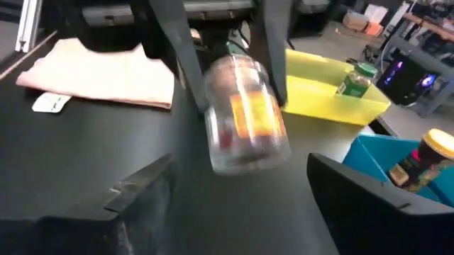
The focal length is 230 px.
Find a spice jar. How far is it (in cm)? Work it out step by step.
Position in the image: (357, 82)
Edges: (347, 73), (367, 89)
Apparent size = √((367 - 347)² + (89 - 73)²) = 26 px
True size ≈ 5.2 cm
Distance = focal length × true size / apparent size = 230 × 5.2 / 26 = 46.0 cm
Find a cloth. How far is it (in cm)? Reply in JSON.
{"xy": [123, 77], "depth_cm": 41.1}
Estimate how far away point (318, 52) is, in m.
3.39
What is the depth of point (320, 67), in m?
0.61
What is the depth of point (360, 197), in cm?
7.2
